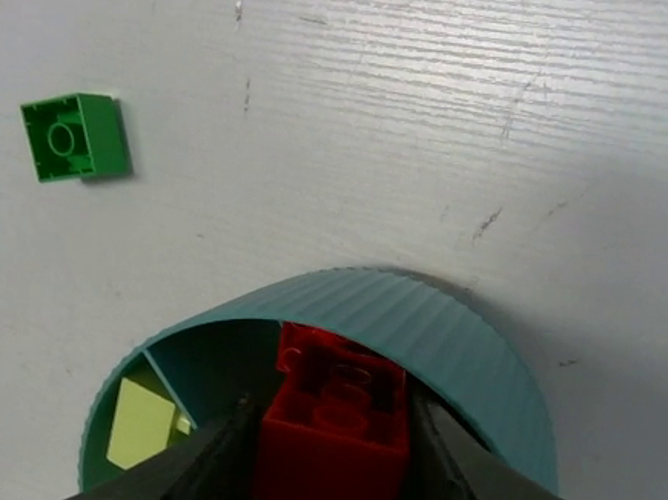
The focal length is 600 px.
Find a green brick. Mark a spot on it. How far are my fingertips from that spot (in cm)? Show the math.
Where the fingertips would meet: pixel (335, 408), depth ~ 14.9 cm
Green brick: pixel (76, 134), depth ~ 24.5 cm
Forward = object depth - fingertip depth = 24.5 - 14.9 = 9.6 cm
Right of the fingertips ~ -11.1 cm
Down from the fingertips ~ -10.2 cm
Distance = sqrt(forward**2 + right**2 + down**2) = sqrt(9.6**2 + (-11.1)**2 + (-10.2)**2) = 17.9 cm
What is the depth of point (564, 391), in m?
0.229
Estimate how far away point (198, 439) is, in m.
0.111
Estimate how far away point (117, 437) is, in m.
0.187
